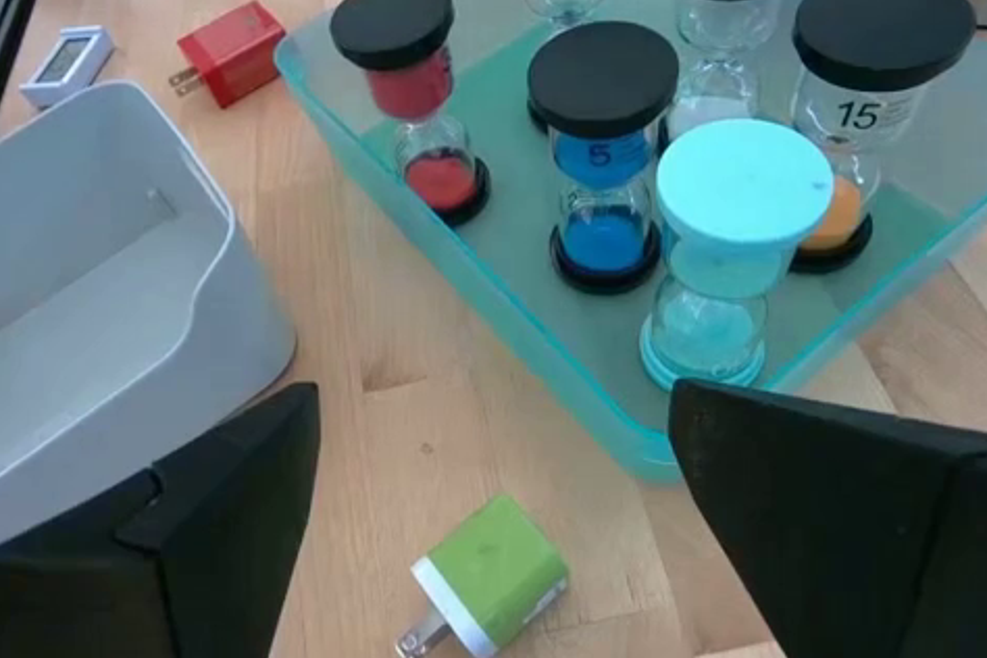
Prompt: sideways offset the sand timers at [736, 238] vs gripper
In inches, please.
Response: right: 2.5 inches

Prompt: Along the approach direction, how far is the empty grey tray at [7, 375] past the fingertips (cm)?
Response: 19.1 centimetres

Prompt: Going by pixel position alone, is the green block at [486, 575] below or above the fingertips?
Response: below

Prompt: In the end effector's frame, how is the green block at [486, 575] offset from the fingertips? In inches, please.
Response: right: 0.1 inches; down: 3.6 inches; forward: 2.5 inches

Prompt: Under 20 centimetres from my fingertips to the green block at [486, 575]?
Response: yes

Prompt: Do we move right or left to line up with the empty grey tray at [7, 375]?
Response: left

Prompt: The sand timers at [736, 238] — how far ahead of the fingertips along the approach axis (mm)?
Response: 68 millimetres

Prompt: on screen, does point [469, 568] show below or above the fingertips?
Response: below

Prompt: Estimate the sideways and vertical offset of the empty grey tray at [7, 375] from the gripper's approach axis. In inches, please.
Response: left: 8.6 inches; down: 3.6 inches

